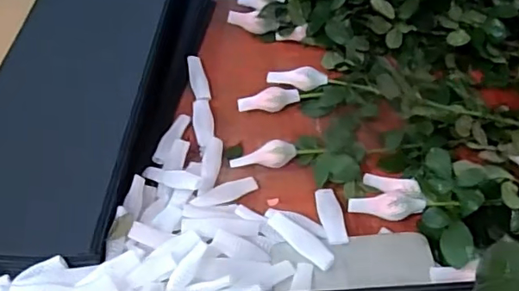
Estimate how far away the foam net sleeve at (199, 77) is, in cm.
79.3
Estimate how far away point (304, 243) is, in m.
0.593
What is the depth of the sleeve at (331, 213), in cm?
62.5
